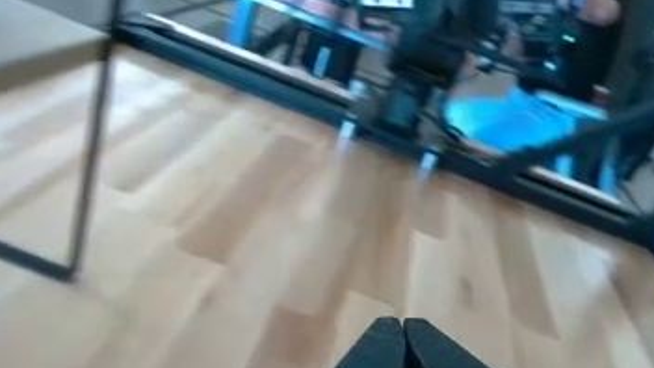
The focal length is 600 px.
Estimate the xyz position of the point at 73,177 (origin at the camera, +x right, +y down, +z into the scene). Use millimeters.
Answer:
(-188, -4, 458)

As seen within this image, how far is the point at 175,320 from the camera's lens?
353 mm

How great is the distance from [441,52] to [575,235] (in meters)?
0.269

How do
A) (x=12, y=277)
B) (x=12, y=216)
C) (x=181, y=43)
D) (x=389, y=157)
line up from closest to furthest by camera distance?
1. (x=12, y=277)
2. (x=12, y=216)
3. (x=389, y=157)
4. (x=181, y=43)

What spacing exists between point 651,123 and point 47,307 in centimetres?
67.9

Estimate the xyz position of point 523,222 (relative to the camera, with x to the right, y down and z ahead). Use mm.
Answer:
(226, 44, 683)

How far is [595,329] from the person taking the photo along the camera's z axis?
507 millimetres

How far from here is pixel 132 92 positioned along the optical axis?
650 mm

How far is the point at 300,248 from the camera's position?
1.548ft

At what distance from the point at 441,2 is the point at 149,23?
0.446 metres

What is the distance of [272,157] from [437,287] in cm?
22.3

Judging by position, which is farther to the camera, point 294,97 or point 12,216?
point 294,97

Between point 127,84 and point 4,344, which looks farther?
point 127,84

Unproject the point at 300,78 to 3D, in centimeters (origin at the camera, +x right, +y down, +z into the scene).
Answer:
(-3.6, -14.1, 84.2)

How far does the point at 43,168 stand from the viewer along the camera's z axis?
1.504 ft

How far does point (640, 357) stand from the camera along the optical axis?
488 mm

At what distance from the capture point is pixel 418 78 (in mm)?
735

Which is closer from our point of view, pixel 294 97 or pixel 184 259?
pixel 184 259

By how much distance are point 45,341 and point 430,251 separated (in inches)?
13.17

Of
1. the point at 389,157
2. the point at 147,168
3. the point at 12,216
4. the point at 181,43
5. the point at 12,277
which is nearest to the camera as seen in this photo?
the point at 12,277

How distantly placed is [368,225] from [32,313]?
30.1cm

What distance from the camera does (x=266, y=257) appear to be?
446 mm

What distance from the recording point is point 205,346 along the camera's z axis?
341mm
